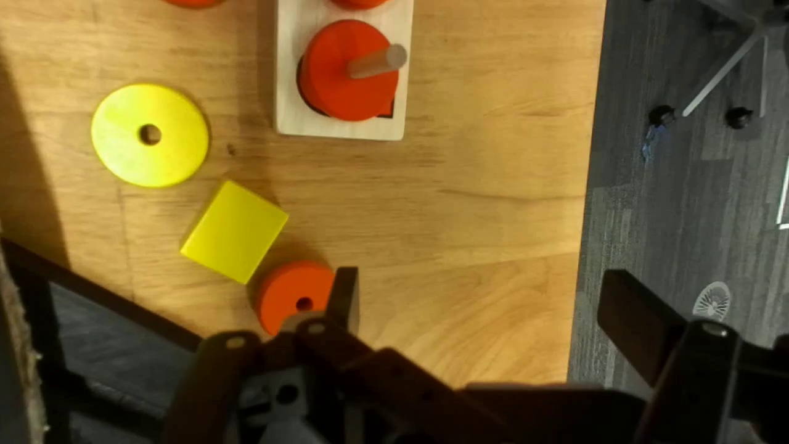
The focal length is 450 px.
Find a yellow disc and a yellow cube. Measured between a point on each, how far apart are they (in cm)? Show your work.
Yellow disc: pixel (143, 108), depth ≈ 15.6 cm
Yellow cube: pixel (242, 221), depth ≈ 16.9 cm
Gap in the image plane ≈ 4.9 cm
Depth gap = 16.9 - 15.6 = 1.3 cm
Total distance = √(gap in the image plane² + depth gap²) = √(4.9² + 1.3²) = 5.1 cm
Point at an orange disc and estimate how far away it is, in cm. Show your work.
Pixel: (352, 99)
Edges: (338, 117), (363, 22)
Size in the image = √((363 - 338)² + (117 - 22)²) = 98 px
Real size ≈ 3.6 cm
Distance = focal length · real size / size in the image = 450 · 3.6 / 98 = 16.5 cm
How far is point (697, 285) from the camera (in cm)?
175.8
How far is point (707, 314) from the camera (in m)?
1.822
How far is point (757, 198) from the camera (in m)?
1.797
